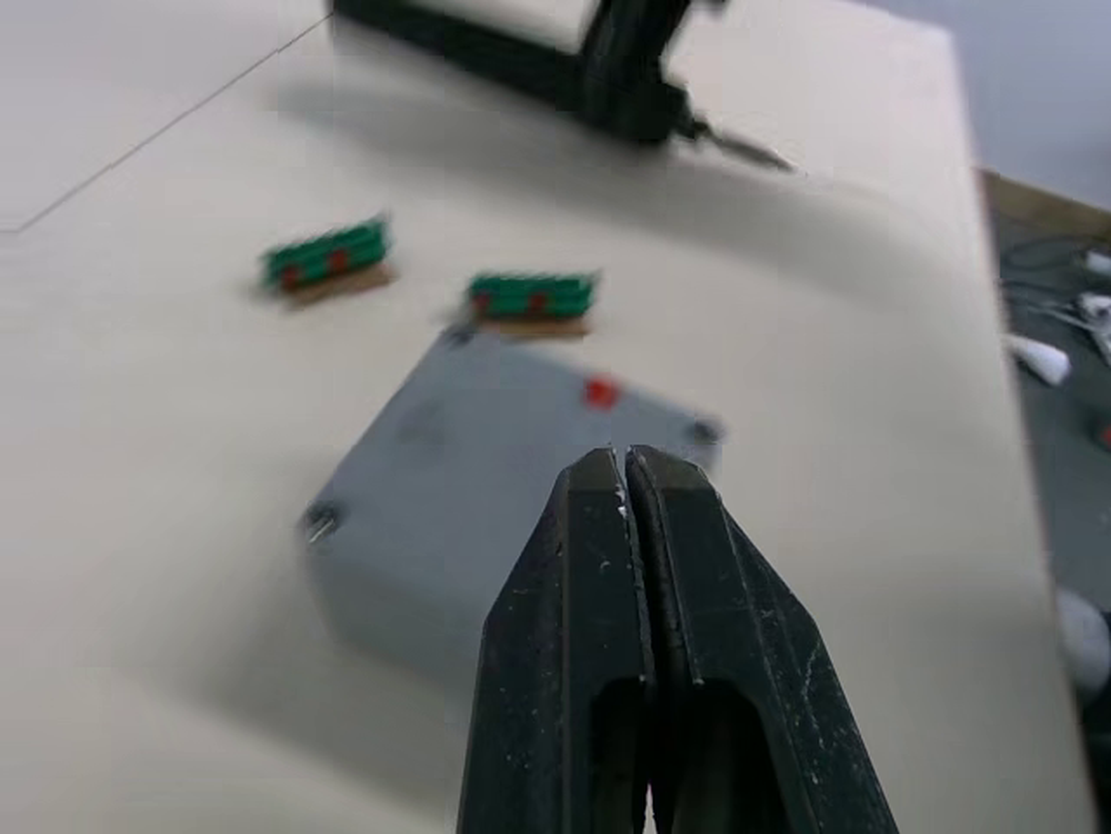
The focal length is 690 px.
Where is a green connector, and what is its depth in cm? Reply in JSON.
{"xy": [499, 294], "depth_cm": 25.1}
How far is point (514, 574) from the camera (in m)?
0.070
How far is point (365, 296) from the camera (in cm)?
26.2
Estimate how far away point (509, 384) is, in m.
0.168
